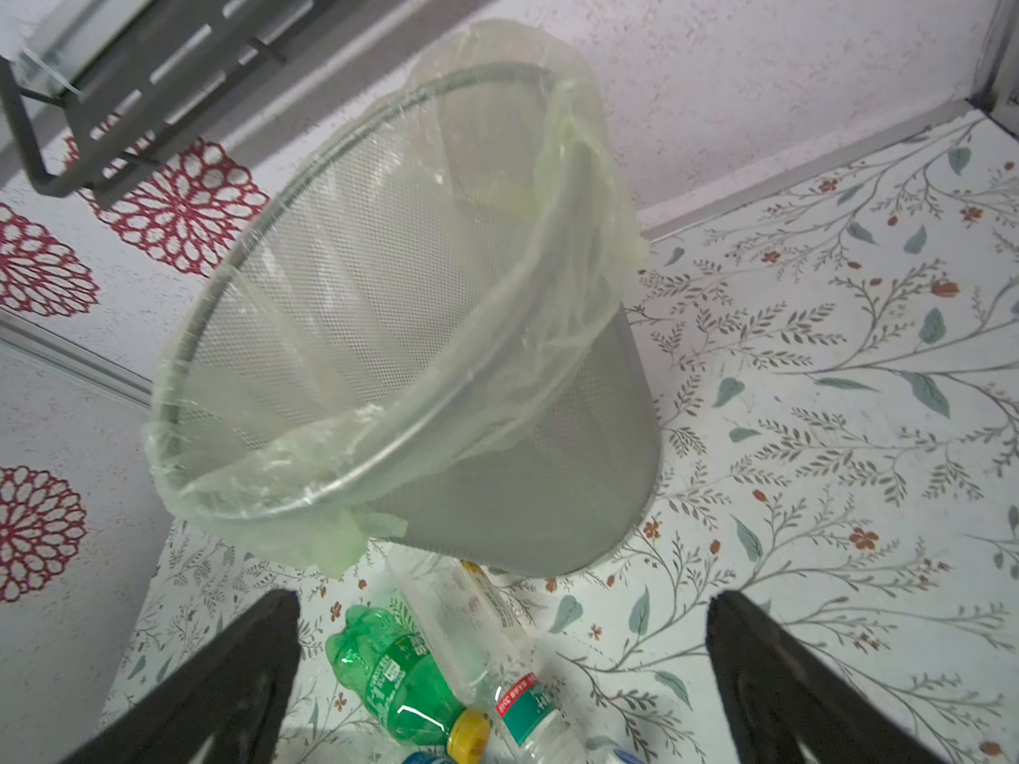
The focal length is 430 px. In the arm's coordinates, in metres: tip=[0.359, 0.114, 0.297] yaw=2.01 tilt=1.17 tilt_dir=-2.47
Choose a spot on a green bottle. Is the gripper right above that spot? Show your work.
Green bottle: at (381, 659)
Where the gripper would land: (704, 678)
Error right in the image ≈ -0.234 m
Error up in the image ≈ 0.018 m
Image right, in the arm's axes = (cos(yaw), sin(yaw)) = (cos(2.01), sin(2.01)) = (-0.425, 0.905)
Image up, in the arm's axes = (-sin(yaw), cos(yaw)) = (-0.905, -0.425)
Move = error right × image right + error up × image up = -0.234 × (-0.425, 0.905) + 0.018 × (-0.905, -0.425) = (0.083, -0.219) m
Target = tip + move = (0.359, 0.114) + (0.083, -0.219) = (0.442, -0.105) m
Distance to move = √(0.083² + (-0.219)²) = 0.234 m
Lined up (within 0.02 m)? 0.234 ≥ 0.02, so no
